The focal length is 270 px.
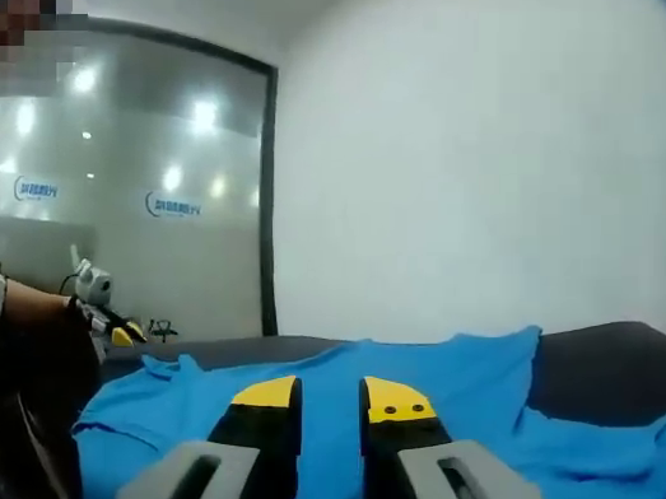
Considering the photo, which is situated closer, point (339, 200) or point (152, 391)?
point (152, 391)

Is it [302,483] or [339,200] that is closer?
[302,483]

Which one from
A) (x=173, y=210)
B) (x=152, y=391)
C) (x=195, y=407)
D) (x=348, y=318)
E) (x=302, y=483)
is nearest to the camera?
(x=302, y=483)

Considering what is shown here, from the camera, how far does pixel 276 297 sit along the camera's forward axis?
45.26 inches

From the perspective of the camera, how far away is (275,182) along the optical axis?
123.6 centimetres

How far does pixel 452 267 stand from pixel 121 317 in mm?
755

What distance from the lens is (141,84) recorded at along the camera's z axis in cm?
86.2

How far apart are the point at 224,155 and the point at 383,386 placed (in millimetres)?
1286

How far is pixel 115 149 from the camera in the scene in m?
0.79

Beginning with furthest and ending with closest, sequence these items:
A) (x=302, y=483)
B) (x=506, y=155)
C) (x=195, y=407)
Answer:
(x=506, y=155)
(x=195, y=407)
(x=302, y=483)

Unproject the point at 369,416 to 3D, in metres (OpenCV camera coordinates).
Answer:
(0.012, 0.053, 0.074)

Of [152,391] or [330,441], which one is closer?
[330,441]

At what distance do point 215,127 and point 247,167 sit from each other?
26.7cm

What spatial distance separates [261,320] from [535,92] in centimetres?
130.9

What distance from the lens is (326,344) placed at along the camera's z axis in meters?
0.76

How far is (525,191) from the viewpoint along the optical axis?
481 mm

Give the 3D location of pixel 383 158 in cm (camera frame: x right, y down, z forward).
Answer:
(15.7, -28.3, 79.3)

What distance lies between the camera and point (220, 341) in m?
0.84

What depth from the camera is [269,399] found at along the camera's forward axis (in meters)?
0.08

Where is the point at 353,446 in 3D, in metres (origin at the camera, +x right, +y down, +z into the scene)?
(0.016, 0.153, 0.169)

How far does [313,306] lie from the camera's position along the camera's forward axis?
0.97 meters

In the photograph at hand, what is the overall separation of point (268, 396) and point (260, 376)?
13.30 inches

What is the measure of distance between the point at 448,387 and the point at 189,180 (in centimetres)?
116.5
